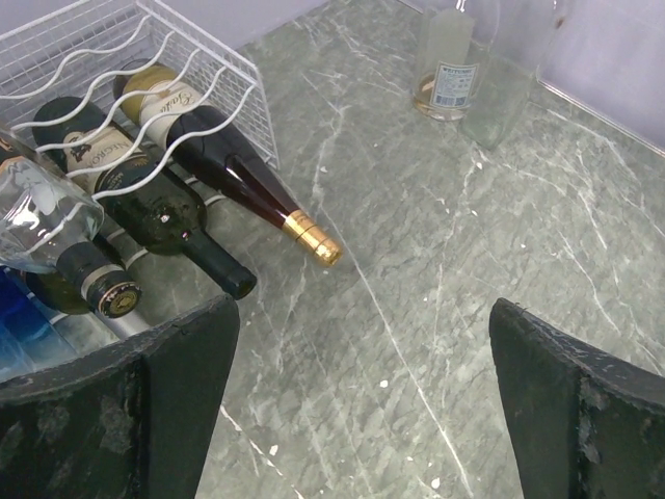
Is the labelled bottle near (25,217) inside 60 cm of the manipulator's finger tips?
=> Yes
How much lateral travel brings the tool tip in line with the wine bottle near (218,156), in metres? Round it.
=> Left 0.17 m
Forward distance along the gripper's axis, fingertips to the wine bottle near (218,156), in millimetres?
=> 292 mm
